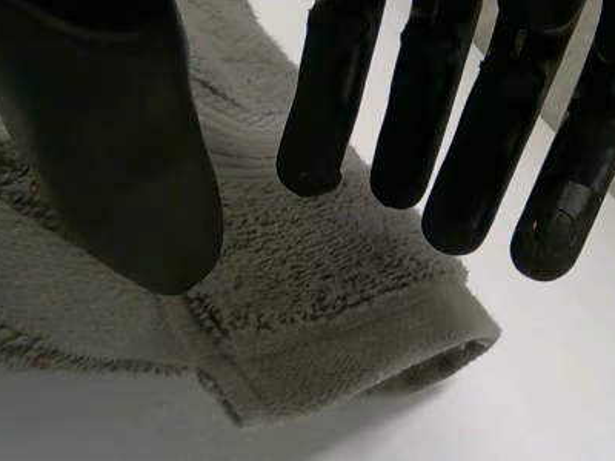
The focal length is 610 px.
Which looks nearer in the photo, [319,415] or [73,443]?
[73,443]

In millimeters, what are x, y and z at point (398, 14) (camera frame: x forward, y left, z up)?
(556, -83, 194)

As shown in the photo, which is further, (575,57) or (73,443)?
(575,57)

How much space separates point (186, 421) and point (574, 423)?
0.605 feet

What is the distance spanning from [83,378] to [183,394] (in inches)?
0.96

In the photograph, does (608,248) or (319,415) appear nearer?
(319,415)

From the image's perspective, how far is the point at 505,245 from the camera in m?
0.34

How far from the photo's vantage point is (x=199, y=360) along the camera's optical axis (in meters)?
0.16

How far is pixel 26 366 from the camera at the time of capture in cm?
13.6

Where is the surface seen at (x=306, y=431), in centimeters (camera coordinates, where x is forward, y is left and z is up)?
(16.6, 0.0, -5.6)

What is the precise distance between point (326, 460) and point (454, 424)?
0.203 ft

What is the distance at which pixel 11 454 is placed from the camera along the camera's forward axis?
121 mm

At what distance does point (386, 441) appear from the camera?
181 millimetres

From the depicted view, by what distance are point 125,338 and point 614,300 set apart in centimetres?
35.2

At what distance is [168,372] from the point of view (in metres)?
0.15

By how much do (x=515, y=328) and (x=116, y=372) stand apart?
19.9 centimetres

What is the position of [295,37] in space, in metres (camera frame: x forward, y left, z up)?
(0.378, 0.006, 0.116)

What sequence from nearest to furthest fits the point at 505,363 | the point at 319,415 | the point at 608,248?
the point at 319,415
the point at 505,363
the point at 608,248

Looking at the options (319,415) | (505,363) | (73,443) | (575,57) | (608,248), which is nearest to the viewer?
(73,443)

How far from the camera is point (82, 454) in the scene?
0.13 metres

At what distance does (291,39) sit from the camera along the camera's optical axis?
371mm

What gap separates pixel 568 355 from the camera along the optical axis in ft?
0.96
